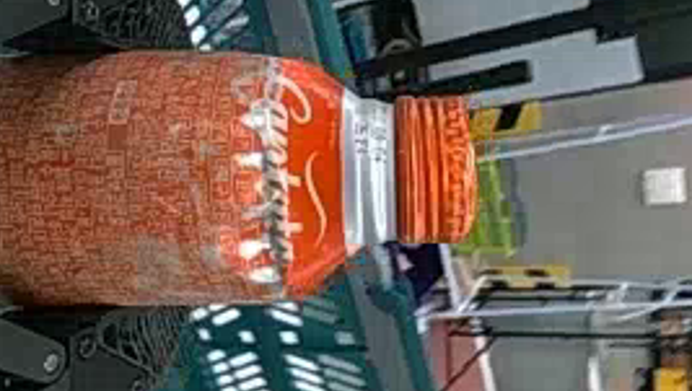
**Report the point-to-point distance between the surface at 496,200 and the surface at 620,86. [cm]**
58 cm

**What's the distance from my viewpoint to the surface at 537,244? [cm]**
213 cm

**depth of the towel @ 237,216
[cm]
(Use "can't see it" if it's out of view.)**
can't see it

